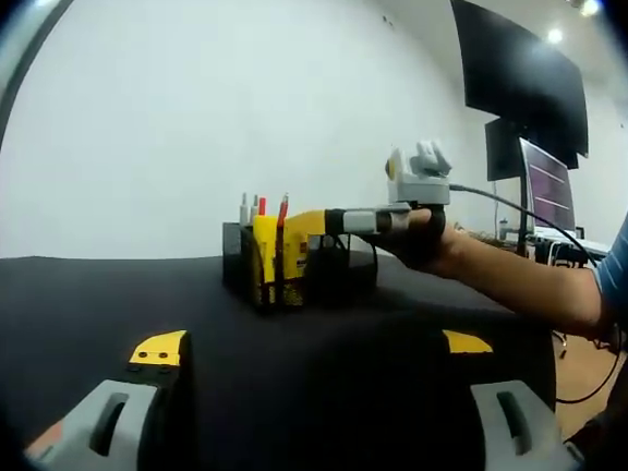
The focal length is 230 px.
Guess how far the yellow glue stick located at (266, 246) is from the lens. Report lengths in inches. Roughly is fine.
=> Roughly 11 inches.
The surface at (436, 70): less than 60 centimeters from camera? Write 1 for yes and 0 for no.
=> 0
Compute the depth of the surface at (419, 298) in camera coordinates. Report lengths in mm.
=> 317 millimeters.
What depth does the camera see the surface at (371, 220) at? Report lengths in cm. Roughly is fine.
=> That's 22 centimeters.
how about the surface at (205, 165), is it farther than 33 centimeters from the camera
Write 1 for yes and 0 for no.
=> 1
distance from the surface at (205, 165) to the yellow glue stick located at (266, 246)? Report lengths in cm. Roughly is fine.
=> About 40 centimeters apart.
